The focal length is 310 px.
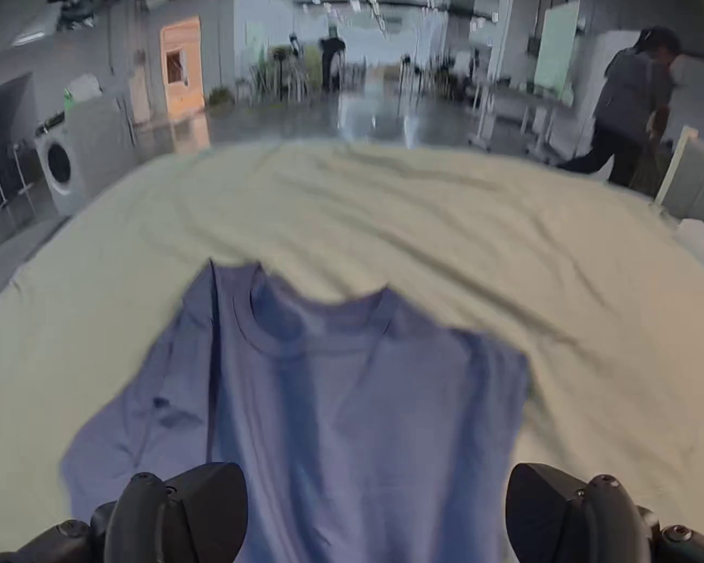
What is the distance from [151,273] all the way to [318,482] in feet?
1.12

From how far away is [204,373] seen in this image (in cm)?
23.0

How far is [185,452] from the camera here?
0.18 meters

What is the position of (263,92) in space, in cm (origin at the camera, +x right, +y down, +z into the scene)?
(-181.1, -380.9, 532.0)

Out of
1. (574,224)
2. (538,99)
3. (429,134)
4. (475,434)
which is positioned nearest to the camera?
(475,434)

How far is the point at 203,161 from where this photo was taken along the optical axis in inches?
29.79

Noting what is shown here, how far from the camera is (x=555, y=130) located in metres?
3.22

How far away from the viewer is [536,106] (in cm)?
255.0

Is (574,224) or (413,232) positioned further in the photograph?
(574,224)

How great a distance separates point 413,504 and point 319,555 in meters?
0.07

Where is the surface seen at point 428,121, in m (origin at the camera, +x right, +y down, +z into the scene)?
(1.018, -2.298, 3.916)

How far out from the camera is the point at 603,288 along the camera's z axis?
0.35 m

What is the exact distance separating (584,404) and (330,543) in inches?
9.72

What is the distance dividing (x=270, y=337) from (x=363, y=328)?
84mm

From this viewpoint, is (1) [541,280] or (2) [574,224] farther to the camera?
(2) [574,224]

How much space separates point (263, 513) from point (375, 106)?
5.45 meters

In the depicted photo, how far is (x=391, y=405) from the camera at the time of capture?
8.45 inches

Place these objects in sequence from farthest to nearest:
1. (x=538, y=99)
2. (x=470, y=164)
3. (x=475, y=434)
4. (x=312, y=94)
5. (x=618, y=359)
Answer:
1. (x=312, y=94)
2. (x=538, y=99)
3. (x=470, y=164)
4. (x=618, y=359)
5. (x=475, y=434)

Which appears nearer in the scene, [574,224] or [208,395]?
[208,395]

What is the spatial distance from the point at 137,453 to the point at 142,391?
5.8 cm

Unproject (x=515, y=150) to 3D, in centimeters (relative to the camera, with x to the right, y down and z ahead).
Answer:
(182.6, -159.2, 305.2)

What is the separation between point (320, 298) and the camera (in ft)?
1.03

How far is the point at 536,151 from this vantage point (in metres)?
3.02
